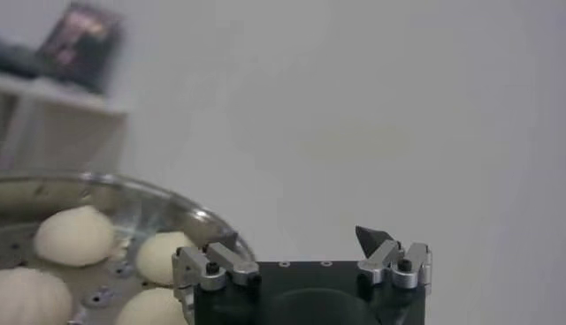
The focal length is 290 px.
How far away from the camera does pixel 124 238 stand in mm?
404

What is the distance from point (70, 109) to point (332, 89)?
89.2cm

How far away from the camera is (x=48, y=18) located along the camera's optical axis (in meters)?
1.129

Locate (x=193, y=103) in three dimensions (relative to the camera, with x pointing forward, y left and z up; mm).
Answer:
(756, 240, 161)

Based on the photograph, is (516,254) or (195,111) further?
(195,111)

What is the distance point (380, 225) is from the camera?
52.5cm

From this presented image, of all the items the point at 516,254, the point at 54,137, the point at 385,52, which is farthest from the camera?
the point at 54,137

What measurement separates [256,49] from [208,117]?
20.3 cm

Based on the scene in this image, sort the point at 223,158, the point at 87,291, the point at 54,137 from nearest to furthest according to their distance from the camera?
1. the point at 87,291
2. the point at 223,158
3. the point at 54,137

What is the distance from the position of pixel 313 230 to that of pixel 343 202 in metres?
0.081

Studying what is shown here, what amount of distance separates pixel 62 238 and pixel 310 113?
0.459m

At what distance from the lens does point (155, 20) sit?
86.6cm

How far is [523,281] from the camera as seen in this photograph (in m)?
0.453

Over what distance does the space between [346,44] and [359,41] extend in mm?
27

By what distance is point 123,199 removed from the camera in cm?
42.5

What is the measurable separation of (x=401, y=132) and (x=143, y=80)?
2.388 ft

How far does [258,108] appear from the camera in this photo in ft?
2.193

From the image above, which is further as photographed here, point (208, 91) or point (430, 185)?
point (208, 91)

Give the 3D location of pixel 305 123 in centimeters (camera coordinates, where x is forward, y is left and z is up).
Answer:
(61.4, -4.0, 8.9)

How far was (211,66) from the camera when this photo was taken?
746 mm

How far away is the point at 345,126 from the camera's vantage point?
1.892 ft

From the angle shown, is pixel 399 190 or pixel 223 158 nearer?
pixel 399 190

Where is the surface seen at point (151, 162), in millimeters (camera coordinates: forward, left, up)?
(794, 366, 11)
